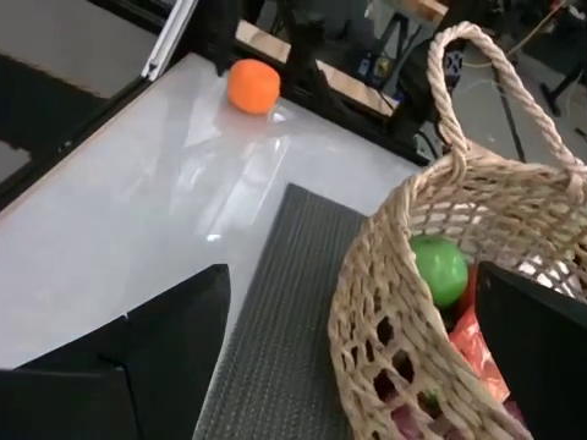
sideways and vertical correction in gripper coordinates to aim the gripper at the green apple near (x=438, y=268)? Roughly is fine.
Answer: right by 11cm, then down by 13cm
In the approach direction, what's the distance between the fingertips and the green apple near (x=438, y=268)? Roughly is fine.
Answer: 26cm
